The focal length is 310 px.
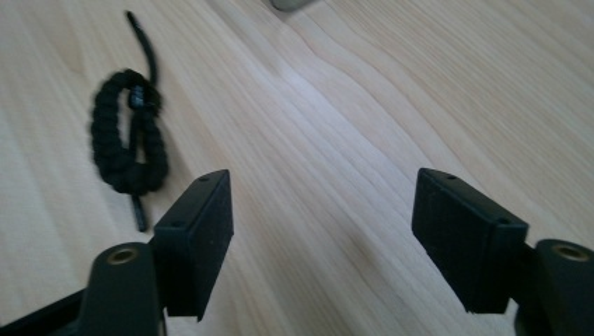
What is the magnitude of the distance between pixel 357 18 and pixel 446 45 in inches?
2.07

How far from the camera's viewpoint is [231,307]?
0.122m

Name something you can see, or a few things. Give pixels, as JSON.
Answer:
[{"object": "box", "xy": [292, 4]}, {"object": "bracelet", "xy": [126, 137]}]

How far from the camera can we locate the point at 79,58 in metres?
0.161

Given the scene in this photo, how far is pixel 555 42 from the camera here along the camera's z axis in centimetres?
17.6

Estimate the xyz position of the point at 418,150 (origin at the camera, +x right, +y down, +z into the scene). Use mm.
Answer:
(59, -8, 148)

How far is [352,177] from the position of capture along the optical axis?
0.467ft

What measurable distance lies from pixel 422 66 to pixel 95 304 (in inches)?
6.82

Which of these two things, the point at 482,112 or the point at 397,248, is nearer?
the point at 397,248

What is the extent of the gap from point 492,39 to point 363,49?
0.253 ft

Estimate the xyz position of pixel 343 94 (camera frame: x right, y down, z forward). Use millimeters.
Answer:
(25, -38, 158)

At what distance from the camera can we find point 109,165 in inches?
5.19

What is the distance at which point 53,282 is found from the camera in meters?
0.122

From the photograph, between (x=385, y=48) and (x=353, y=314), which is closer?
(x=353, y=314)

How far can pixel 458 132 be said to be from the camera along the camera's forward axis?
0.153 metres

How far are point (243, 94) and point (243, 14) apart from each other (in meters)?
0.054

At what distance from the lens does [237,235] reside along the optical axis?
0.430ft

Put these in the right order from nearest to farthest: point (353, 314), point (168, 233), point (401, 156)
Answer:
point (168, 233)
point (353, 314)
point (401, 156)
